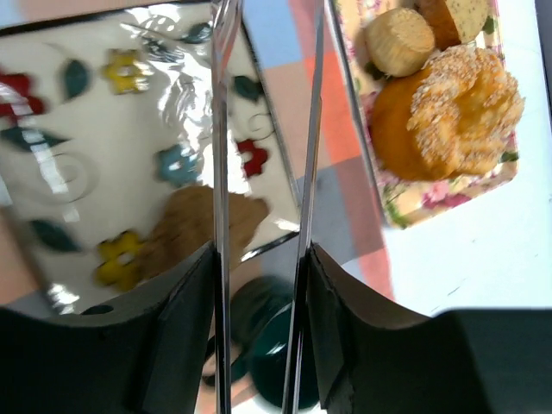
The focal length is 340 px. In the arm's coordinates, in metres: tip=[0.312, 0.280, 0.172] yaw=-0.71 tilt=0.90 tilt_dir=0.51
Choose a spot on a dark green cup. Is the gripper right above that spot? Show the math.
Dark green cup: pixel (261, 305)
Going straight down, the gripper lands at: (201, 221)
Offset right in the picture ≈ 0.038 m
Offset up in the picture ≈ -0.063 m
Picture right, in the arm's axes = (cos(yaw), sin(yaw)) = (cos(-0.71), sin(-0.71)) = (0.758, -0.652)
Picture up, in the arm's axes = (-sin(yaw), cos(yaw)) = (0.652, 0.758)
Move = offset right × picture right + offset up × picture up = 0.038 × (0.758, -0.652) + (-0.063) × (0.652, 0.758) = (-0.012, -0.073) m
Goal = tip + move = (0.312, 0.280) + (-0.012, -0.073) = (0.300, 0.207) m
Length of the move = √((-0.012)² + (-0.073)²) = 0.074 m
Lined up (within 0.02 m)? 0.074 ≥ 0.02, so no
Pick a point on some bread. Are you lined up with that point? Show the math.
Bread: pixel (399, 36)
Going straight down, the gripper lands at: (201, 221)
Offset right in the picture ≈ 0.173 m
Offset up in the picture ≈ 0.167 m
Picture right, in the arm's axes = (cos(yaw), sin(yaw)) = (cos(-0.71), sin(-0.71)) = (0.758, -0.652)
Picture up, in the arm's axes = (-sin(yaw), cos(yaw)) = (0.652, 0.758)
Move = offset right × picture right + offset up × picture up = 0.173 × (0.758, -0.652) + 0.167 × (0.652, 0.758) = (0.240, 0.014) m
Goal = tip + move = (0.312, 0.280) + (0.240, 0.014) = (0.552, 0.294) m
Length of the move = √(0.240² + 0.014²) = 0.240 m
Lined up (within 0.02 m)? 0.240 ≥ 0.02, so no
